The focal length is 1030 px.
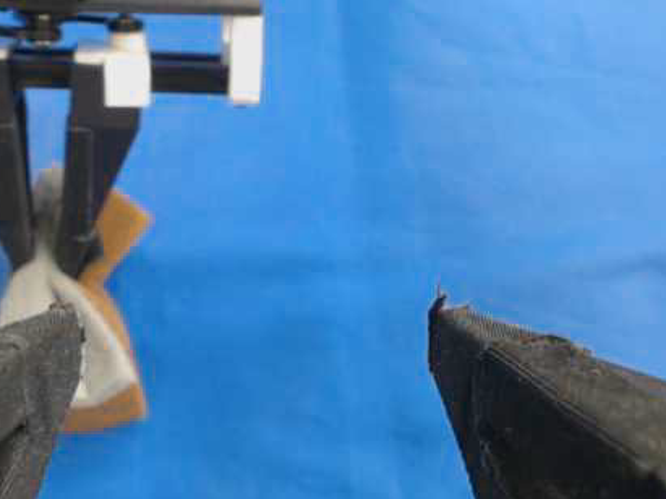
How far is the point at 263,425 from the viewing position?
1.214 feet

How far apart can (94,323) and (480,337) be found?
223 mm

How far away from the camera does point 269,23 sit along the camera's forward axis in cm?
48.1

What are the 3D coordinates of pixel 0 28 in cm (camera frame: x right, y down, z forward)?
(-10.0, -6.7, 30.6)

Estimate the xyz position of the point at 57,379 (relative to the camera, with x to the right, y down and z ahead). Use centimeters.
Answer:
(-4.1, 1.9, 15.0)

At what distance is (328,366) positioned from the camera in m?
0.387

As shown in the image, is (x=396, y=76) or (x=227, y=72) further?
(x=396, y=76)

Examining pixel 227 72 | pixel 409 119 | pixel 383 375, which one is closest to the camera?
pixel 227 72

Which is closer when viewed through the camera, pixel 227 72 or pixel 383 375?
pixel 227 72

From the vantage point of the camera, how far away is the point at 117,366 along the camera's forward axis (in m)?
0.343

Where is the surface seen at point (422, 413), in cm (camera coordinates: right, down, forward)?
(3.3, 6.0, 38.1)

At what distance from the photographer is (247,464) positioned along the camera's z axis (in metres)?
0.361

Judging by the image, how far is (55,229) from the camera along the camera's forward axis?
343mm

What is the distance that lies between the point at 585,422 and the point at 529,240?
329 mm

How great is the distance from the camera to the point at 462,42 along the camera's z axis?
489mm

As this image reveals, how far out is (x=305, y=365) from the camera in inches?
15.21

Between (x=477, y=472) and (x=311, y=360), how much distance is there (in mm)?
245

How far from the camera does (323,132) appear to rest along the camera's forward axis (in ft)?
1.481

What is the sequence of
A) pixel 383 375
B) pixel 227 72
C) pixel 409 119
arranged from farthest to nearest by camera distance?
pixel 409 119, pixel 383 375, pixel 227 72

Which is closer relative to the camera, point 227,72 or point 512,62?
point 227,72

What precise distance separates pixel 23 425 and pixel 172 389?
0.237 metres

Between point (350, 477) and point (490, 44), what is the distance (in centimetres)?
22.6
